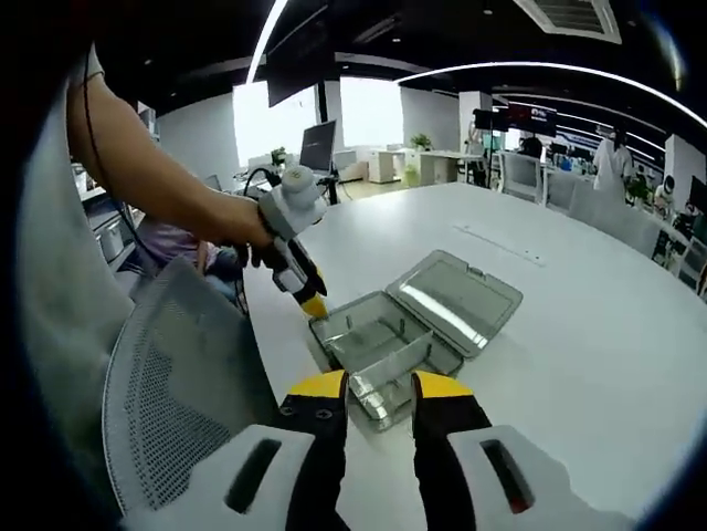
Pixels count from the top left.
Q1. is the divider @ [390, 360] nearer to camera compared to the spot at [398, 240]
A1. yes

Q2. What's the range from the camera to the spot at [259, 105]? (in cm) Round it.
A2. Maybe 279cm.

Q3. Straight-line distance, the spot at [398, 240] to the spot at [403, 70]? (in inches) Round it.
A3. Just about 193in.

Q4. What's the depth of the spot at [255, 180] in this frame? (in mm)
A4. About 2147mm from the camera.

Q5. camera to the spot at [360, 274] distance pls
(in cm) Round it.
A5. Approximately 46cm.

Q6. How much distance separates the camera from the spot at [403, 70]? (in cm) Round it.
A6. Close to 343cm.

